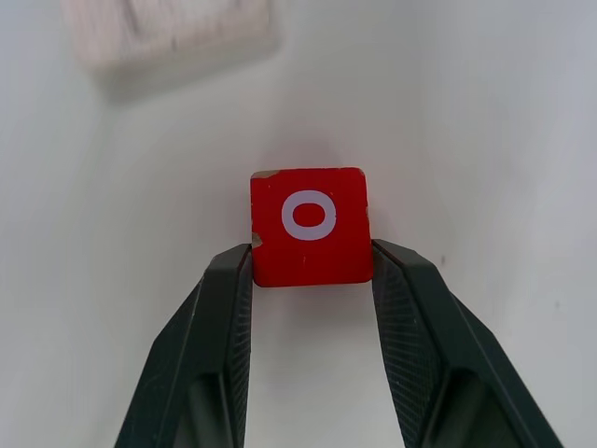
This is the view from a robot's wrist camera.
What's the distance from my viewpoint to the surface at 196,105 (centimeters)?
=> 11.6
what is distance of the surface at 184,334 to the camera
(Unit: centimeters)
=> 6.4
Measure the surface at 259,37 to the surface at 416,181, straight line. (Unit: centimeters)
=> 6.9
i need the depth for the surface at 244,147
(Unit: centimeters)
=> 11.7
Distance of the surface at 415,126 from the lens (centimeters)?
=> 12.0
